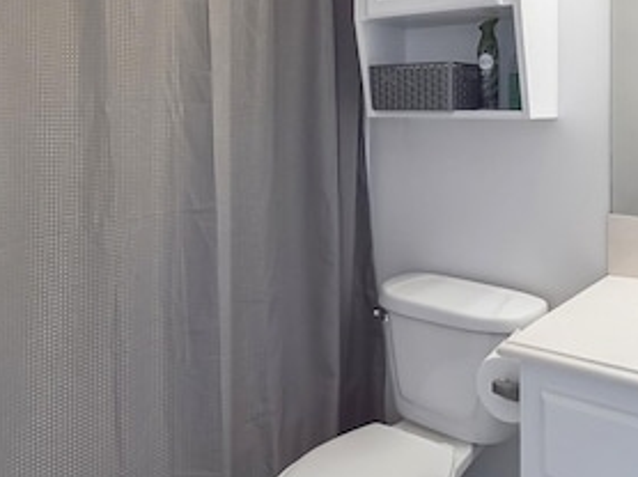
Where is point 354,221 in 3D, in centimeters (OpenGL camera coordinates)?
(12, 7, -184)

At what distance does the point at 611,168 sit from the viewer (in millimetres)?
1346

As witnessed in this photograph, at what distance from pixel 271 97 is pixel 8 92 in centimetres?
59

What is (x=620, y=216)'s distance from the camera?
135 cm

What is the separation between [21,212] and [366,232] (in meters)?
0.95

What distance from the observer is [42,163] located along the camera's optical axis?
4.10 feet

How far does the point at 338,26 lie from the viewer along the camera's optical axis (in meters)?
1.73

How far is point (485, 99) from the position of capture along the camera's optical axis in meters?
1.44

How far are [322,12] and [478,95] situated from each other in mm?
517

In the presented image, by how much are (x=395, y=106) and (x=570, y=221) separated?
534mm

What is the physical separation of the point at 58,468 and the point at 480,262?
40.6 inches

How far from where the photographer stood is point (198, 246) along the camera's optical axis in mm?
1482

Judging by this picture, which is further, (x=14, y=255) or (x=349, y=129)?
(x=349, y=129)

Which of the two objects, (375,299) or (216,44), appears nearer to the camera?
(216,44)

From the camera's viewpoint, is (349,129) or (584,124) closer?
(584,124)

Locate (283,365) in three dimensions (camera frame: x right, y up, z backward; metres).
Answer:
(-0.07, -0.31, -1.74)

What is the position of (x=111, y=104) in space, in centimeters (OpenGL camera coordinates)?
(-41, 29, -130)

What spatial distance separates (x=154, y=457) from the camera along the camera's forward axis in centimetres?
150

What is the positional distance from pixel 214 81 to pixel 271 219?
1.29 feet

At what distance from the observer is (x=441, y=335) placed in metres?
1.54

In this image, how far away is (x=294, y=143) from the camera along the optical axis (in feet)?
5.44
